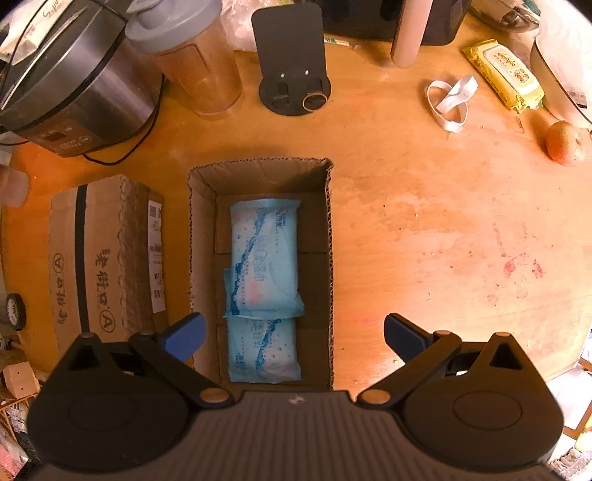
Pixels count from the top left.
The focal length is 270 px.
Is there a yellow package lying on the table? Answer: Yes, a yellow package is lying on the table.
Give me the depth of the black stand near x=292, y=59. Answer: The estimated depth of the black stand near x=292, y=59 from the camera is 0.23m.
So how far away from us is point x=308, y=220 in this picture? Answer: The depth of point x=308, y=220 is 0.29m.
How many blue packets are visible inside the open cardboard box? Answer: Two packets
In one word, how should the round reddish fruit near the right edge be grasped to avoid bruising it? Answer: Gently
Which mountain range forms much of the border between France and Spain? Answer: The Pyrenees
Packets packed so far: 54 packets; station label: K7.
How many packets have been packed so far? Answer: So far, 54 packets have been packed.
Give me the range from the camera to the white strap near x=450, y=100. Answer: The white strap near x=450, y=100 has a depth from the camera of 0.27m.
